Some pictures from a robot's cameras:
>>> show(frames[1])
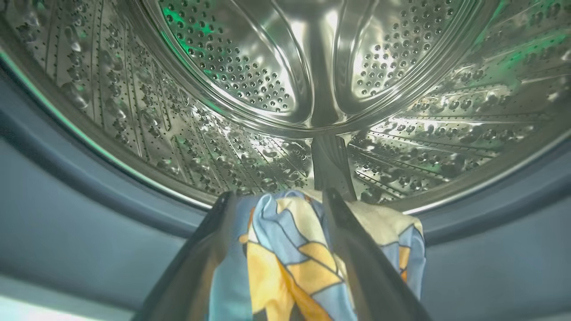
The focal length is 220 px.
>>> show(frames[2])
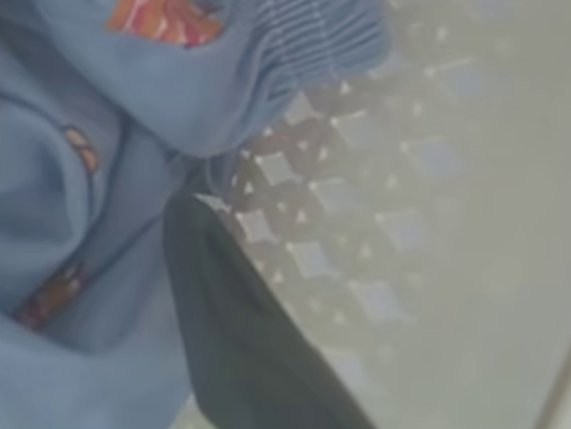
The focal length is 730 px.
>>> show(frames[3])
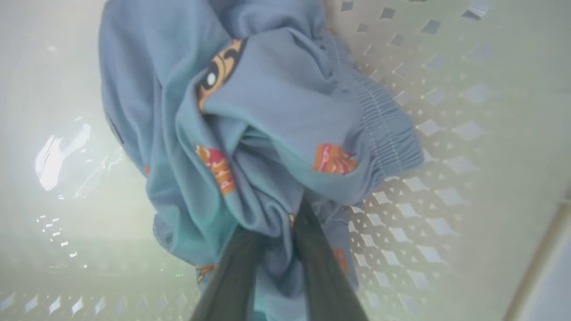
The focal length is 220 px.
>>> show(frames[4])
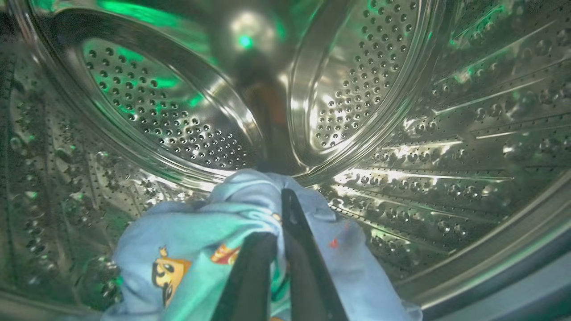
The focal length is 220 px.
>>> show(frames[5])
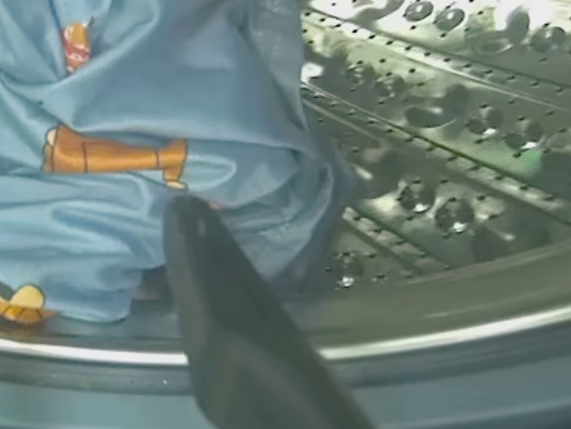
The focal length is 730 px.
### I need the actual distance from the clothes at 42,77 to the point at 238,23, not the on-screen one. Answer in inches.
~2.6 inches.

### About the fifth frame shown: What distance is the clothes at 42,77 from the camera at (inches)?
~6.5 inches.

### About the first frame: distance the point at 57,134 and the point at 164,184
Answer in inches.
~2.9 inches.

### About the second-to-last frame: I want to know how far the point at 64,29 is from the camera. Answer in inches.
~8.7 inches.

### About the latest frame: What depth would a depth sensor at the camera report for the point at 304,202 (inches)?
~9.1 inches.

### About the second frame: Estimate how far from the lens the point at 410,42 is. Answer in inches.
~5.0 inches.

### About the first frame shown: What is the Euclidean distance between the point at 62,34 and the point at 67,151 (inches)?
~6.4 inches.

